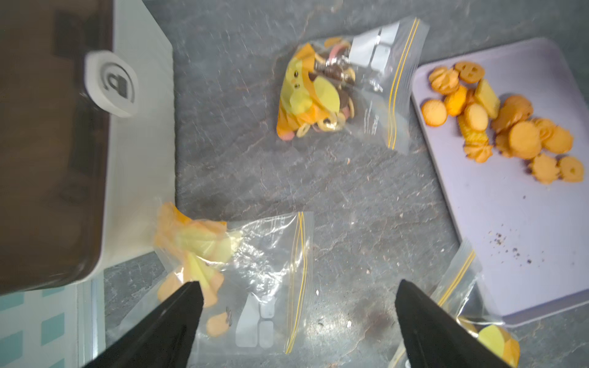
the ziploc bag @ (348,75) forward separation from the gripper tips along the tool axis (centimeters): 24.5
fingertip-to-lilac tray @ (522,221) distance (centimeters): 40.6
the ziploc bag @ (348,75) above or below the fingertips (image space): above
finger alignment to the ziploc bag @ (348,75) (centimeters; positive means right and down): (+6.9, -7.8)
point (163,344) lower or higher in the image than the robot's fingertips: lower
